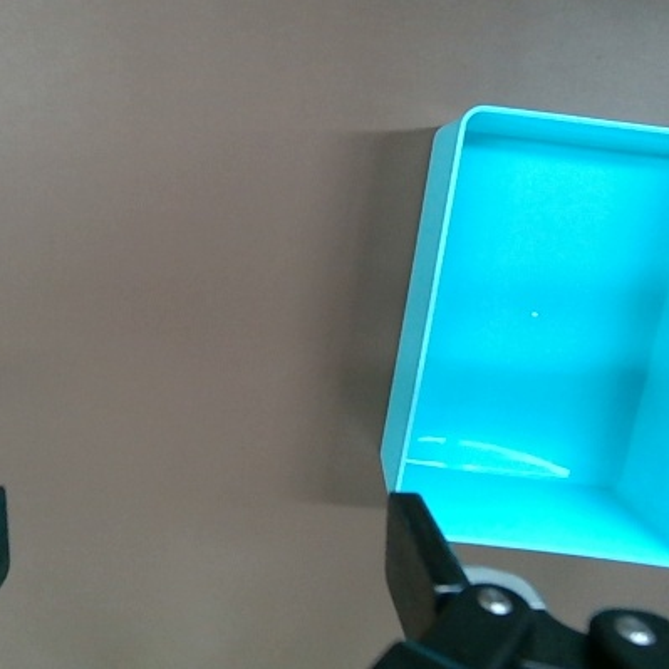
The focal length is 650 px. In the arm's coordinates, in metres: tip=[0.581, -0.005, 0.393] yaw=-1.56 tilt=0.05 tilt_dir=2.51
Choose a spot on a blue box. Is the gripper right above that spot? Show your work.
Blue box: at (416, 368)
Spot straight below the gripper: (243, 265)
Gap right in the image ≈ 0.127 m
Gap up in the image ≈ -0.061 m
Image right, in the arm's axes = (cos(yaw), sin(yaw)) = (cos(-1.56), sin(-1.56)) = (0.011, -1.000)
Image up, in the arm's axes = (-sin(yaw), cos(yaw)) = (1.000, 0.011)
Move = gap right · image right + gap up · image up = 0.127 · (0.011, -1.000) + (-0.061) · (1.000, 0.011) = (-0.060, -0.128) m
Target = tip + move = (0.581, -0.005) + (-0.060, -0.128) = (0.521, -0.133) m
Distance to move = √((-0.060)² + (-0.128)²) = 0.141 m
Lined up (within 0.02 m)? 0.141 ≥ 0.02, so no
